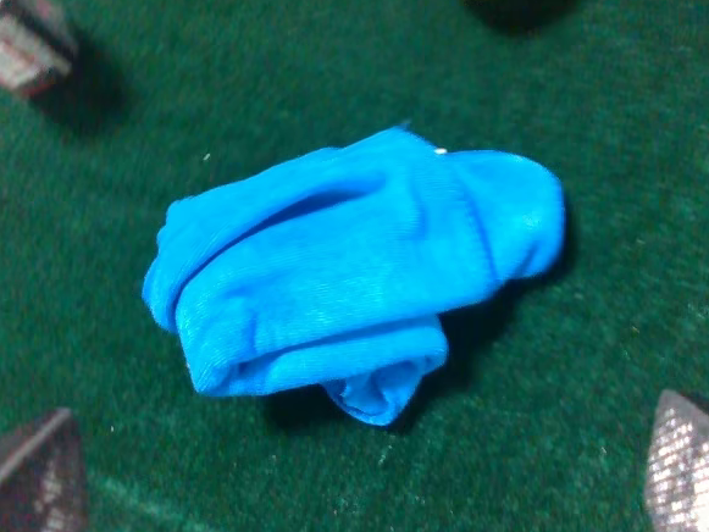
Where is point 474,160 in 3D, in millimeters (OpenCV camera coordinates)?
(57, -50, 350)

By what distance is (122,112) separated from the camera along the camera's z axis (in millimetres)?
395

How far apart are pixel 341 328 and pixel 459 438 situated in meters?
0.084

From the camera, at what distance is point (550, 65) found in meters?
0.368

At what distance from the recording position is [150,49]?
15.75 inches

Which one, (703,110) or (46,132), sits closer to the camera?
(703,110)

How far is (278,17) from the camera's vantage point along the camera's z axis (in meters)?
0.394

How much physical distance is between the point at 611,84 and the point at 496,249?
0.105m

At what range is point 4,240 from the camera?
0.390 meters

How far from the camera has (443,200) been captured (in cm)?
32.8

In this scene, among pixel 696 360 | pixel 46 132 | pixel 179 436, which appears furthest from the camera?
pixel 46 132

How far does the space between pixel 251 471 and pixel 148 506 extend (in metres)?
0.053

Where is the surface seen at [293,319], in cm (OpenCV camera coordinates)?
(-2.6, 2.2, 30.8)

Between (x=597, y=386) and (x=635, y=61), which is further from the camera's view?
(x=635, y=61)

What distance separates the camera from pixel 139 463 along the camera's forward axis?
0.359 metres

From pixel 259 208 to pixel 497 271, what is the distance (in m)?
0.110

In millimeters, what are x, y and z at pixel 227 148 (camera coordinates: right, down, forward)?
(-66, -61, 383)

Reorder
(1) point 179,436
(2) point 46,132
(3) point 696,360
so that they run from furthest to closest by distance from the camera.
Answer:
(2) point 46,132
(1) point 179,436
(3) point 696,360

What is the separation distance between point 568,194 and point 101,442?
0.257 m

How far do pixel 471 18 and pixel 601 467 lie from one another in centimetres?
22.6

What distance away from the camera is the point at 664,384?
1.091 feet

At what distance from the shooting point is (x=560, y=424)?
1.101 ft
